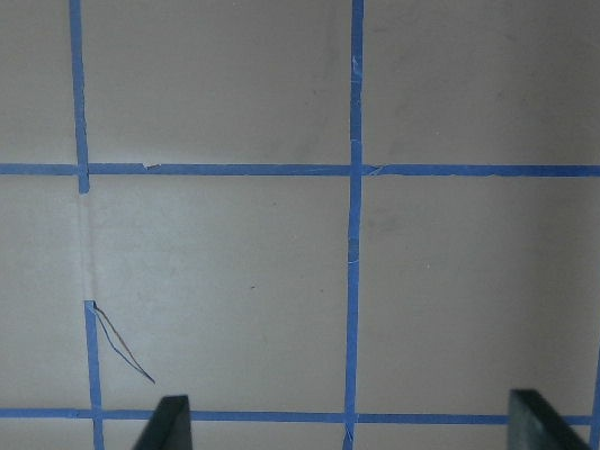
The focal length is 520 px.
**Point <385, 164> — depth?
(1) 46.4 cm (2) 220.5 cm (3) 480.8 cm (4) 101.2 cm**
(1)

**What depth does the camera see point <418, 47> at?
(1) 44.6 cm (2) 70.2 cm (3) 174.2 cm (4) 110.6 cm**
(1)

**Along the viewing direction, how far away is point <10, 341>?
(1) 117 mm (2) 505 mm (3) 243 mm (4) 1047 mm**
(2)

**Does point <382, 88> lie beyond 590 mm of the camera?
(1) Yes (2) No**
(2)

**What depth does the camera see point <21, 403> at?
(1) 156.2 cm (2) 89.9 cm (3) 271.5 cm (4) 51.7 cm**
(4)

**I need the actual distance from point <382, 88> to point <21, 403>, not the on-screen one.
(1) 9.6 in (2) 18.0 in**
(2)

